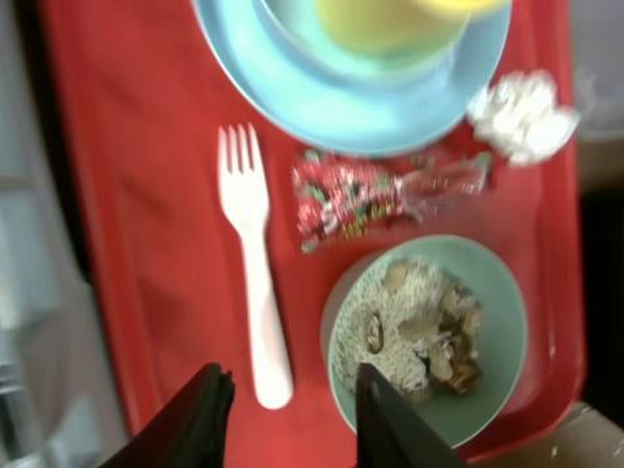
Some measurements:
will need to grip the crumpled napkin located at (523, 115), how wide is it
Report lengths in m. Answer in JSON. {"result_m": 0.051}
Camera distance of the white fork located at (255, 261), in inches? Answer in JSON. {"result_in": 9.2}
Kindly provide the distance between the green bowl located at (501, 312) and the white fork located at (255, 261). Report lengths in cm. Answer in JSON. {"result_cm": 14.5}
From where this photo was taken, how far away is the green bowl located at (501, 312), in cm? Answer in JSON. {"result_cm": 24.4}
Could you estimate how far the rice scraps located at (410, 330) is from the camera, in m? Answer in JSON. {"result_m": 0.248}
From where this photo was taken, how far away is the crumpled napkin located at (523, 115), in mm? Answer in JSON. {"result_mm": 234}
